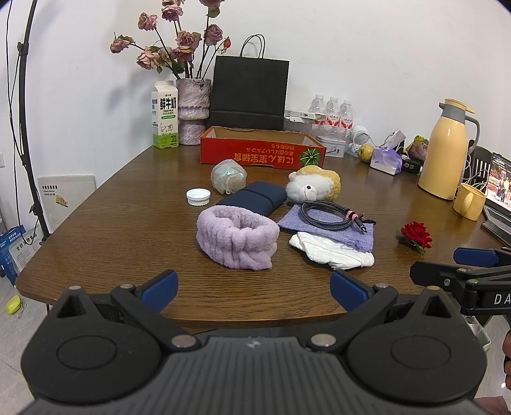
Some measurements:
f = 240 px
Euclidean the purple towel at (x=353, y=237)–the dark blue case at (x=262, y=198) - 15.2 centimeters
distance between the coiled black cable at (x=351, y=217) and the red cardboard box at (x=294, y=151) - 29.9 centimeters
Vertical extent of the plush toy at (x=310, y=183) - 5.7 centimeters
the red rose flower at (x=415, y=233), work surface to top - 3.5 centimeters
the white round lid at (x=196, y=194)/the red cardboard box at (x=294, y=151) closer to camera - the white round lid
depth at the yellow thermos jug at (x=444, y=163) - 54.6 centimeters
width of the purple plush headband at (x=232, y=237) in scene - 9.0 centimeters
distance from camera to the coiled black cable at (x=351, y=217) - 36.4 centimeters
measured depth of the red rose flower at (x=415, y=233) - 32.4 centimeters
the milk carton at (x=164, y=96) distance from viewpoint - 67.8 centimeters
